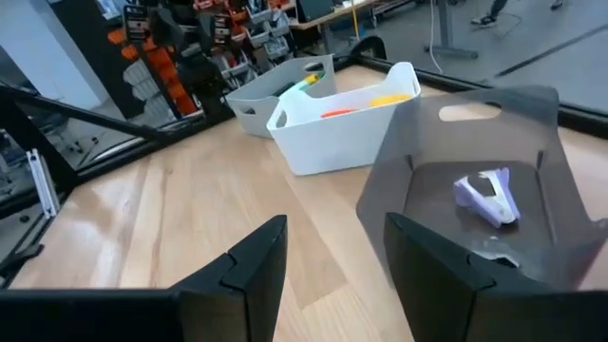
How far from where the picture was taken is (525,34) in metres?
2.767

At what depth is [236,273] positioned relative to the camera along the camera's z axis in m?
0.064

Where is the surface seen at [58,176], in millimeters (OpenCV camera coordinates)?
(-537, 8, 661)

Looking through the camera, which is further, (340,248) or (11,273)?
(11,273)

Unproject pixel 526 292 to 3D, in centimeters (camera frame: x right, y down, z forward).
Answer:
(4.0, 2.2, 5.5)

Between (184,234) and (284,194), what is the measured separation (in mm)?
142

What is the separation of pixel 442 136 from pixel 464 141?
23mm

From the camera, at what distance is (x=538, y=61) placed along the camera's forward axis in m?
2.257

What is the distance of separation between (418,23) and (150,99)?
11.852 ft

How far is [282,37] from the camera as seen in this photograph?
7.459 ft

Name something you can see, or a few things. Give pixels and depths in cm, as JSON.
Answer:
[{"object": "smoky translucent bin", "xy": [532, 124], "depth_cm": 29.0}, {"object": "lilac claw-shaped staple remover", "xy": [489, 194], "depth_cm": 27.2}, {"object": "pale grey bin", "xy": [255, 106], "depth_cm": 52.5}]

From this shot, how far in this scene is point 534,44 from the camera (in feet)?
8.335

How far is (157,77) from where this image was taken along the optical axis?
2538mm

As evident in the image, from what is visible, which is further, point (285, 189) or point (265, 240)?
point (285, 189)

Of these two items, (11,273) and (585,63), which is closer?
(11,273)

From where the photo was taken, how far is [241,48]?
2268 mm

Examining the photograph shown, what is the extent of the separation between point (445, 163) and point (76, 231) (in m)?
0.576

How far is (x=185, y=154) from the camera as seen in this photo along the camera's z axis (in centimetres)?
64.1
